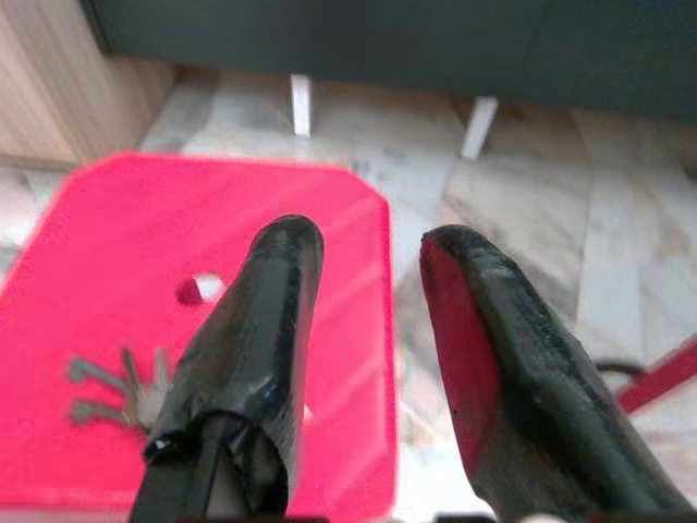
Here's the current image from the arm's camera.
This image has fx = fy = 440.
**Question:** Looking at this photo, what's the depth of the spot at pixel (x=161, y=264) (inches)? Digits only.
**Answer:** 12.1

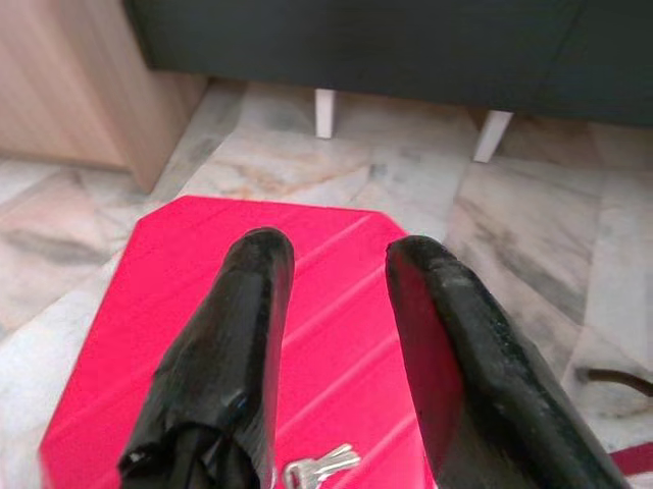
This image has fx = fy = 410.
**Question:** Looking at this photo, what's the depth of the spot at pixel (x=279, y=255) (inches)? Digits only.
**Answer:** 3.3

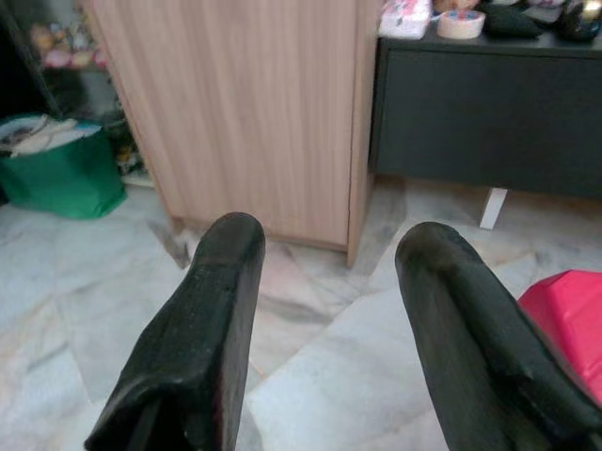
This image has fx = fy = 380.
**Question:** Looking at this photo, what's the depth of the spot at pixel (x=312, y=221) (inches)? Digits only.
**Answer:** 40.5

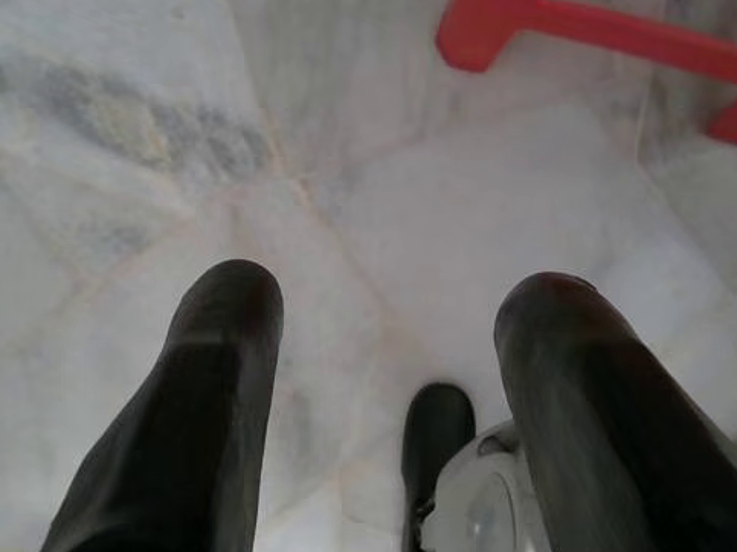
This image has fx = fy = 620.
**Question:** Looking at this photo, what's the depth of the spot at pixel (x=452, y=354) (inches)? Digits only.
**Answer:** 25.2

